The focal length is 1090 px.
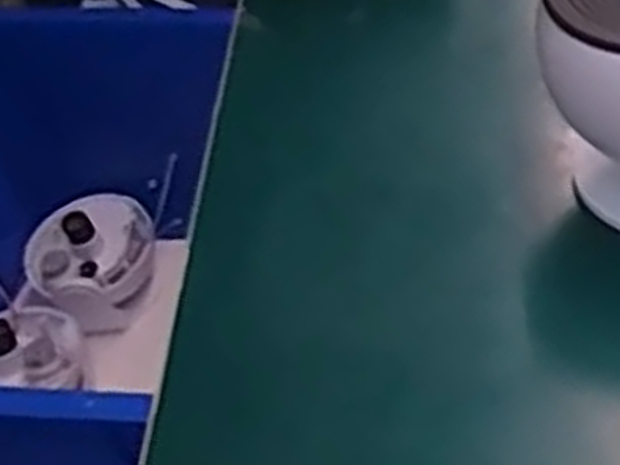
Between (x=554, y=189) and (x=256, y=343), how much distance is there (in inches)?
5.75

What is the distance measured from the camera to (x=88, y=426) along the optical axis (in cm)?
66.3

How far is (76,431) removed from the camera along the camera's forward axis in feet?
2.187

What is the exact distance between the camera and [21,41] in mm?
1009

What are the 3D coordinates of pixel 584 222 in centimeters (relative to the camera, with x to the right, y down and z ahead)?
(11.8, -0.4, 46.4)

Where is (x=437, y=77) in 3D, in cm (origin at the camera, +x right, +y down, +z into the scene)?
(6.4, -7.8, 54.7)

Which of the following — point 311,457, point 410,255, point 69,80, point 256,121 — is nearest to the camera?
point 311,457

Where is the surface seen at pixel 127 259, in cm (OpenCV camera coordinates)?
(-16.5, 2.4, 107.1)

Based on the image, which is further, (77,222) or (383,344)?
(77,222)

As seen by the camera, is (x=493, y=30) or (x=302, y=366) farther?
(x=493, y=30)

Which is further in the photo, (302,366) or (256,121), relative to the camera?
(256,121)

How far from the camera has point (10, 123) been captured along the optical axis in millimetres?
1069

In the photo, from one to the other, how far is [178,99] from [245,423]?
0.646 metres

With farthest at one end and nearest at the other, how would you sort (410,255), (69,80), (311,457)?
1. (69,80)
2. (410,255)
3. (311,457)

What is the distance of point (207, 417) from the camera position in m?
0.434

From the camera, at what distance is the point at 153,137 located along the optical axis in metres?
1.074

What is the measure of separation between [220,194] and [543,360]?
0.570ft

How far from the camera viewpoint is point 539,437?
0.406 meters

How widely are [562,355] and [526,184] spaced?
3.55 inches

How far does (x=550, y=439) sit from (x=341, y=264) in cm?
11.6

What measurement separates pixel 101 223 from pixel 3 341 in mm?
146

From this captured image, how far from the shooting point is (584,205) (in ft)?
1.545

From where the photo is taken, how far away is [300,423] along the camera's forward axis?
42.5 cm
